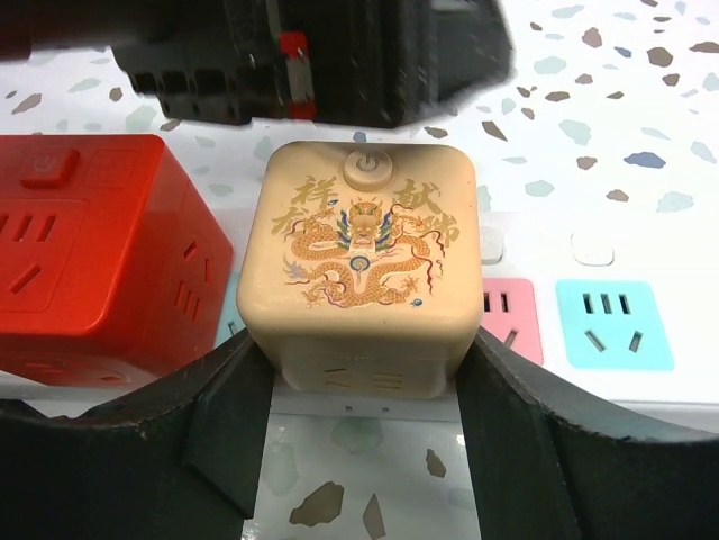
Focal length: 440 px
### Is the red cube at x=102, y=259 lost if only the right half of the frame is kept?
Yes.

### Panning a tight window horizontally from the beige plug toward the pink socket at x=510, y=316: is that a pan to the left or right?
Right.

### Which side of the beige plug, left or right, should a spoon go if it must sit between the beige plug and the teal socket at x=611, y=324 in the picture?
Right.

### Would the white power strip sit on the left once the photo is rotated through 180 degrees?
Yes.

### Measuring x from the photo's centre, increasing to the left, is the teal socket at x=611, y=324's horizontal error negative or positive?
Negative.

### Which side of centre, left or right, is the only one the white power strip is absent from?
Left.

